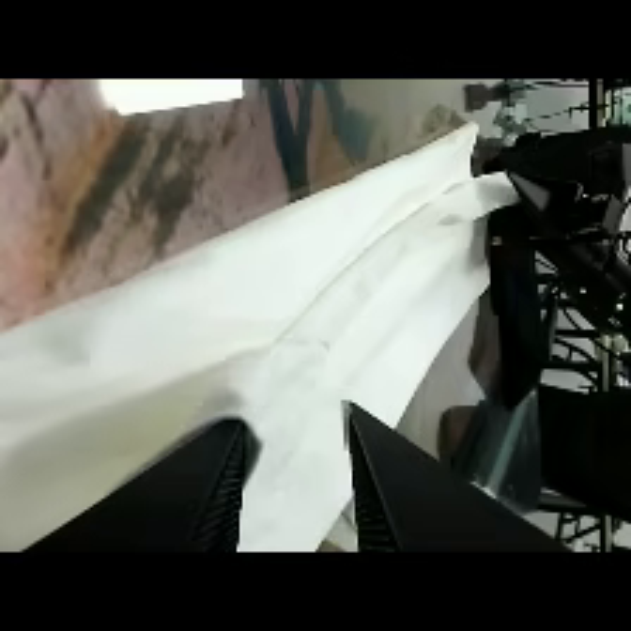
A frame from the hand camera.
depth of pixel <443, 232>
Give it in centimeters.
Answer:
61.5 cm
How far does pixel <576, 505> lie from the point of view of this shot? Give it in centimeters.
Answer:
311.9 cm
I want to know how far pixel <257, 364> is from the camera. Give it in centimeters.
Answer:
32.7 cm
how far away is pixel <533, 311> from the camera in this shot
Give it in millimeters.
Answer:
927 mm
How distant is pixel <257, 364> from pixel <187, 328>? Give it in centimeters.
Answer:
5.7 cm
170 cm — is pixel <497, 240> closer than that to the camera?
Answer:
yes
